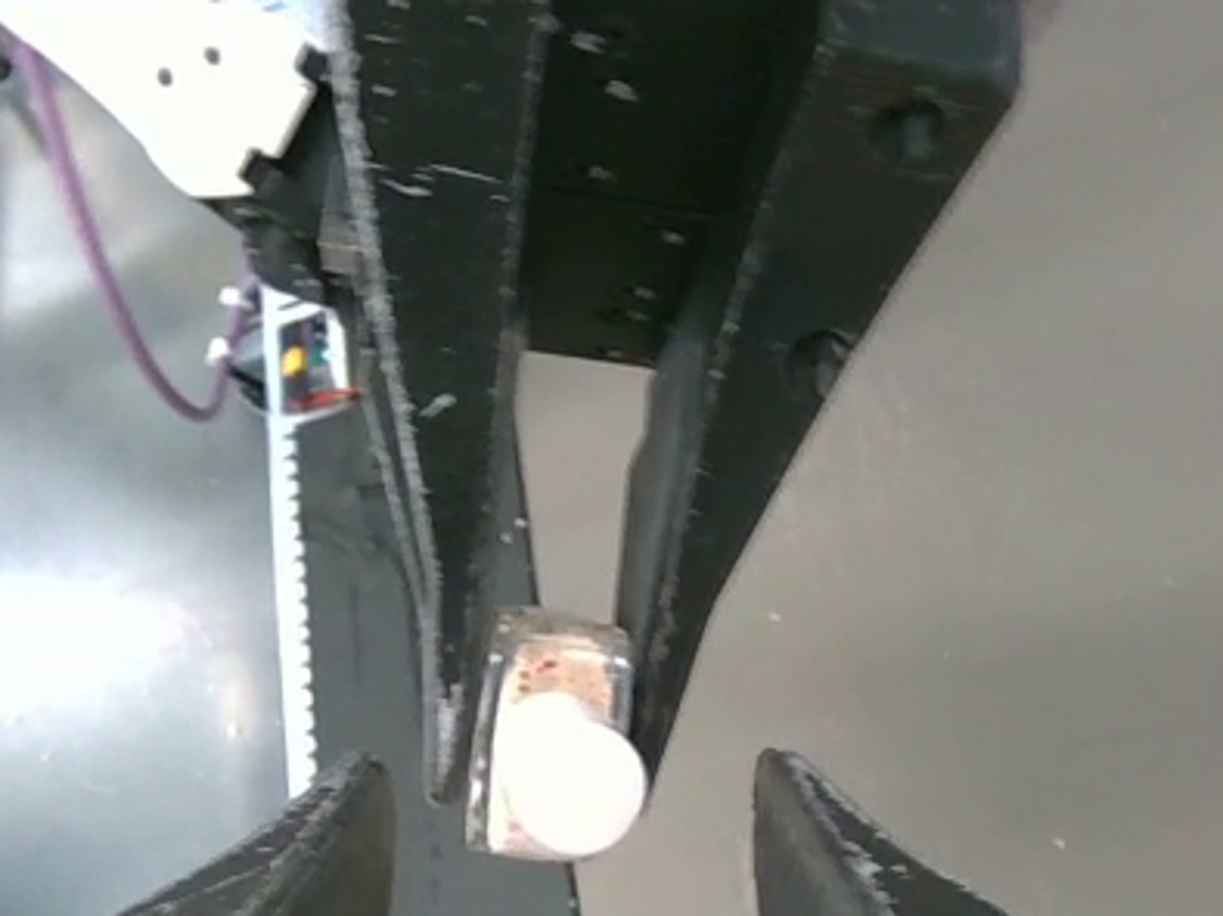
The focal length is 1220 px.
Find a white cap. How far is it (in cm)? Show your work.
Pixel: (575, 774)
Opposite edges: (530, 696), (605, 846)
Span in pixels = √((605 − 530)² + (846 − 696)²) = 168 px
Actual span ≈ 2.2 cm
Depth = focal length × actual span / span in pixels = 1220 × 2.2 / 168 = 16.0 cm
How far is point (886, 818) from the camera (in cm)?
47.8
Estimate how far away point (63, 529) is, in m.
0.641
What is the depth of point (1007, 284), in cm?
51.7
